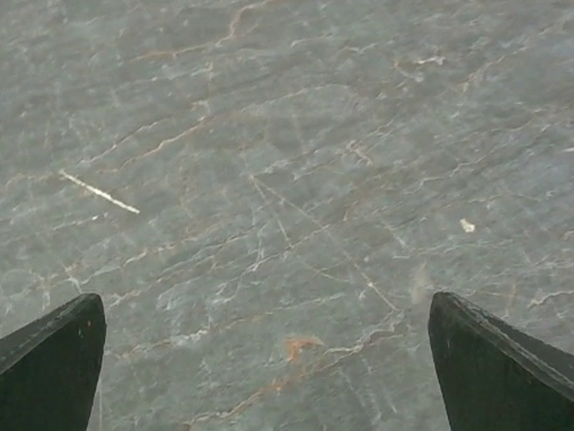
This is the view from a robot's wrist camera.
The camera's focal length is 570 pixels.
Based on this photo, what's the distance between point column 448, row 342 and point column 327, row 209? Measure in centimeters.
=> Best guess: 22.2 centimeters.
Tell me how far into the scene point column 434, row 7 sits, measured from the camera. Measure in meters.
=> It's about 0.466 meters away.
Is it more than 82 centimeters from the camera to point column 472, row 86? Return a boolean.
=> false
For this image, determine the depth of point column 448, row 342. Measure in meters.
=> About 0.131 meters.
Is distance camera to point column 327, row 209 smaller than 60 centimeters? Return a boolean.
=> true
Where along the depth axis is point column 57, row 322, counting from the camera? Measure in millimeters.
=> Looks like 115 millimeters.
